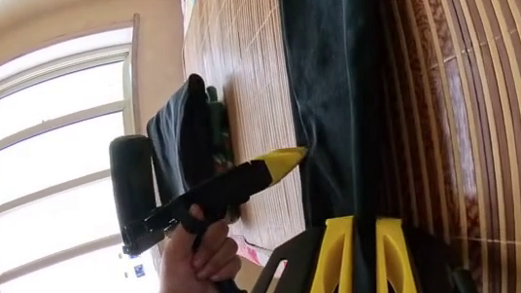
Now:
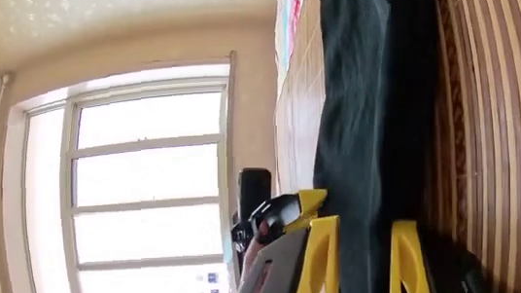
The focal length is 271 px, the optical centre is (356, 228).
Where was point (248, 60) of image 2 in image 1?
[151, 21]
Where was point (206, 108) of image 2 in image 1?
[110, 77]
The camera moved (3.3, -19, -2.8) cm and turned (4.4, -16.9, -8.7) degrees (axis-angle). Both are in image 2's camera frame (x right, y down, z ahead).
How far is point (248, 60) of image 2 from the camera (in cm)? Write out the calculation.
Same point in image 1: (151, 21)
Lens distortion: too large to triangulate
Estimated depth ≈ 132.1 cm
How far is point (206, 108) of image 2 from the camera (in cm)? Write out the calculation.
Same point in image 1: (110, 77)
Lens distortion: too large to triangulate
Estimated depth ≈ 145.7 cm
